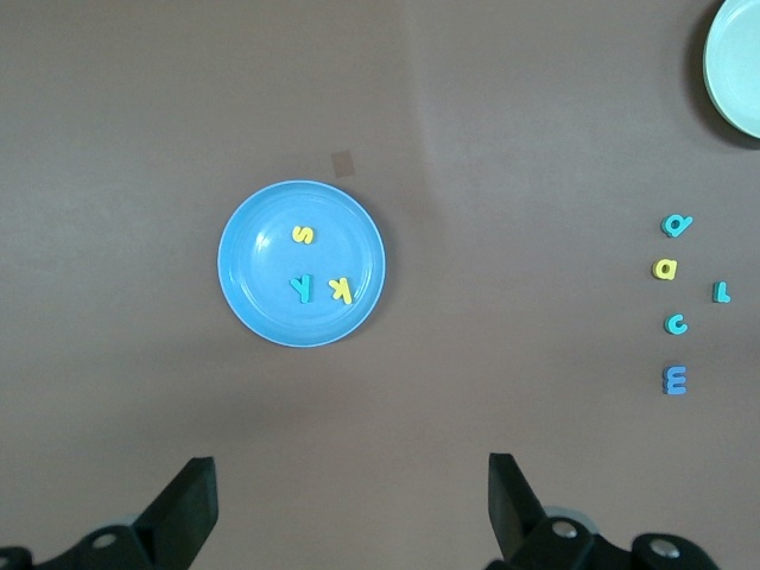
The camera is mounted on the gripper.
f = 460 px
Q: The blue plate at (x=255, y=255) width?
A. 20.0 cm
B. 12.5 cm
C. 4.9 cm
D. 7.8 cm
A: A
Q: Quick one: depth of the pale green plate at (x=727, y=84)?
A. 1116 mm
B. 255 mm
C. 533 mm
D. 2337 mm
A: C
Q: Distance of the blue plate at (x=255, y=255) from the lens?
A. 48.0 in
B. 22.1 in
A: B
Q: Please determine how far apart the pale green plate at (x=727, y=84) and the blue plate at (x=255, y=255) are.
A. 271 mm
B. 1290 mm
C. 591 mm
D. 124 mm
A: C
